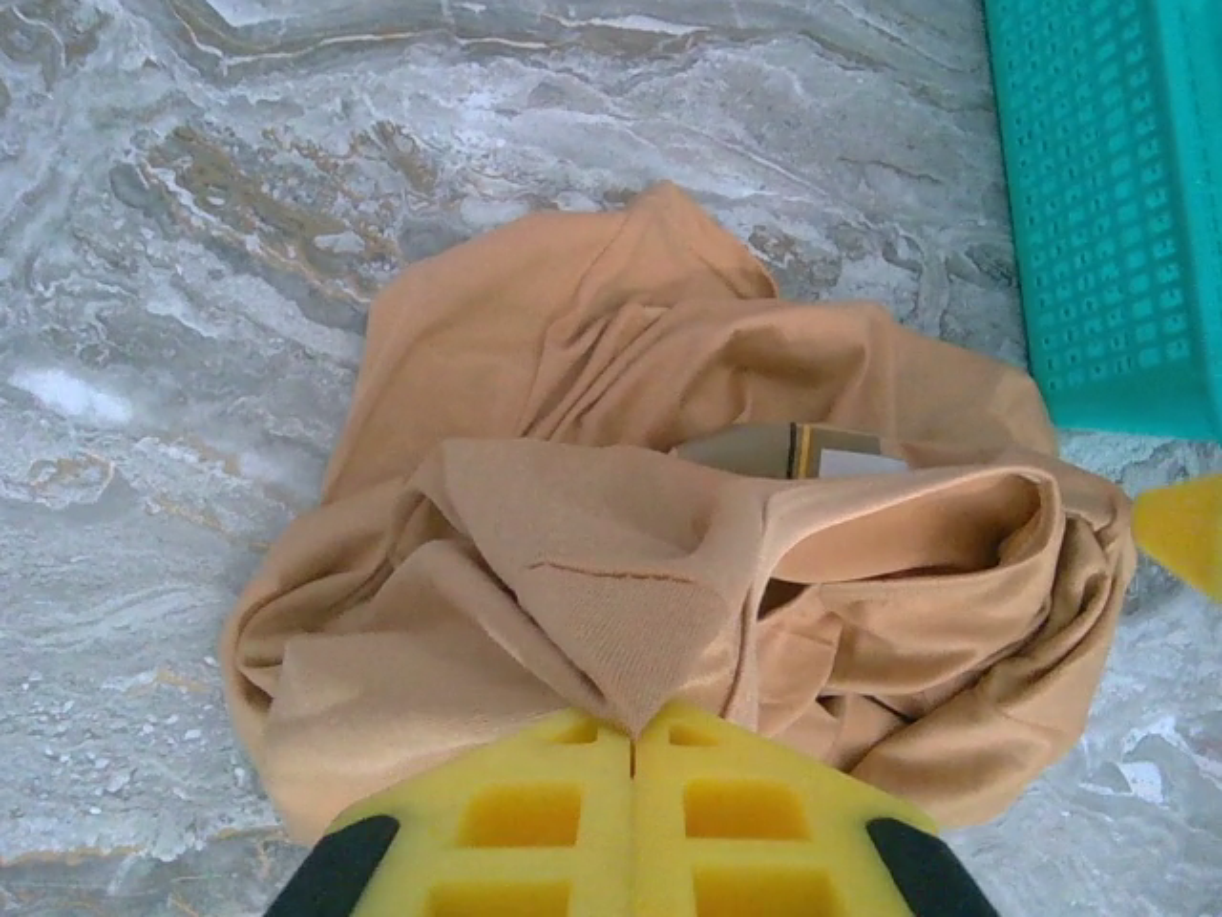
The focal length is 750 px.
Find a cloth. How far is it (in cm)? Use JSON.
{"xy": [516, 377], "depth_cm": 27.1}
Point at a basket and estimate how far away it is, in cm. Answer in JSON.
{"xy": [1110, 85], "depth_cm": 32.0}
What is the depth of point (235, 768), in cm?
23.5
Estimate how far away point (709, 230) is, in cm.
30.9
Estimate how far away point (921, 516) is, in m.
0.24
